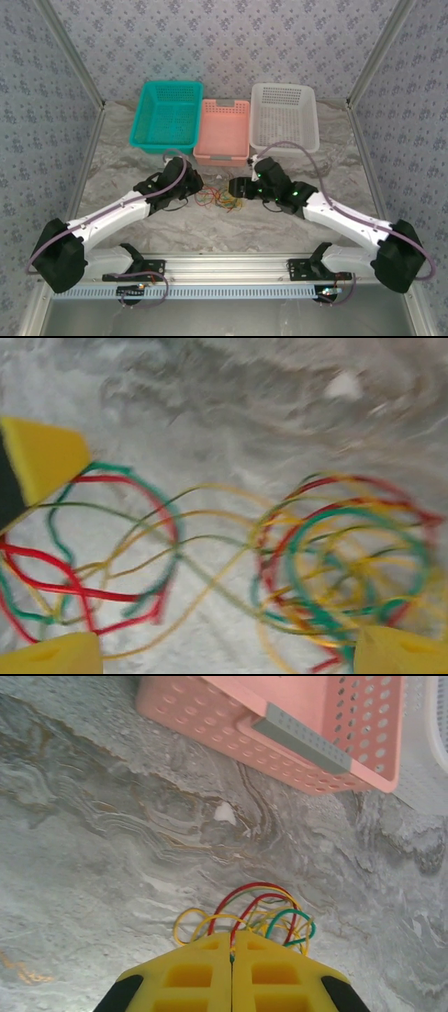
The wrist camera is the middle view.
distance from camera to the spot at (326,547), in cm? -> 23.9
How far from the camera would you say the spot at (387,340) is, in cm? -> 23.7
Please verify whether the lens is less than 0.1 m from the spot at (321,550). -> No.
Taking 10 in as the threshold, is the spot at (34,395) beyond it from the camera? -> Yes.
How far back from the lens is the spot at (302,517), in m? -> 0.250
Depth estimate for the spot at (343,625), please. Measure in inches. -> 8.9
